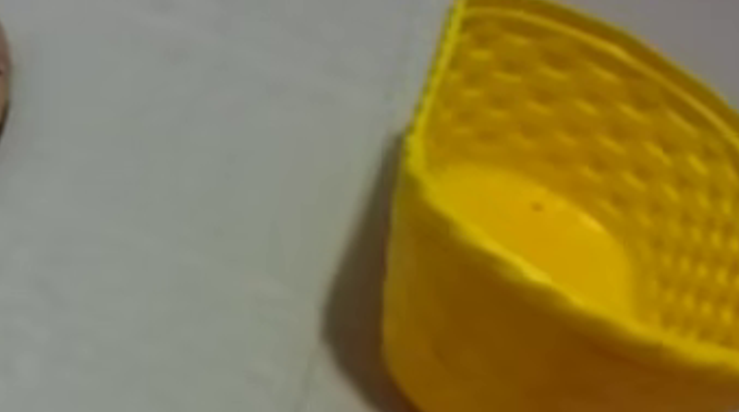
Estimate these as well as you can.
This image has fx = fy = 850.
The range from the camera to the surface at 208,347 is 0.324m.
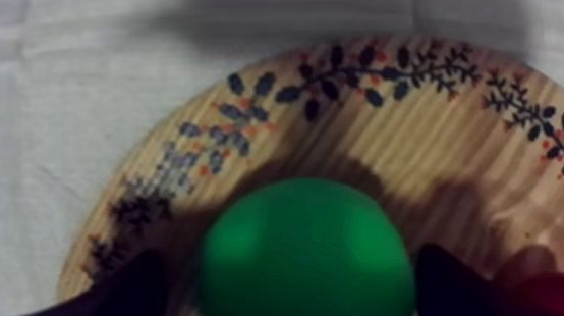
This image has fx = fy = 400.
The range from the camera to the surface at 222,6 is 0.140m.
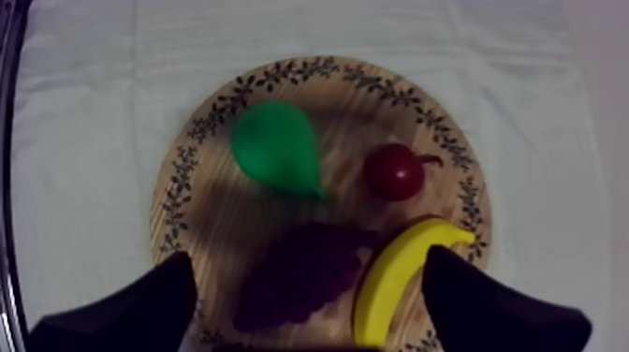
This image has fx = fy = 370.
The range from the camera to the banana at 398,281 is 0.277m.
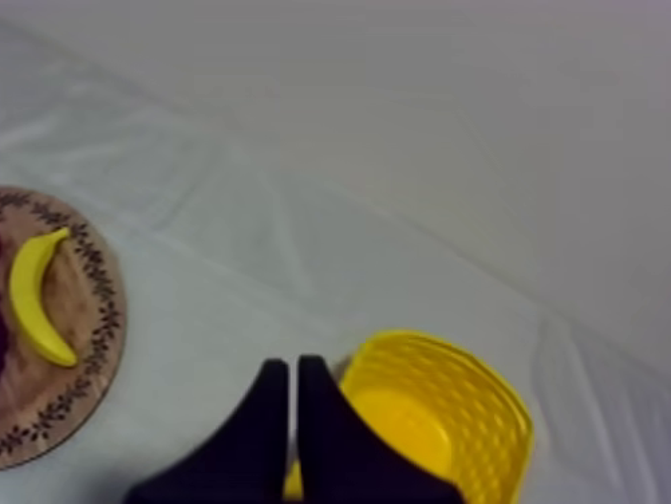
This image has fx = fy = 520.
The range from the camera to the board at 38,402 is 0.386m.
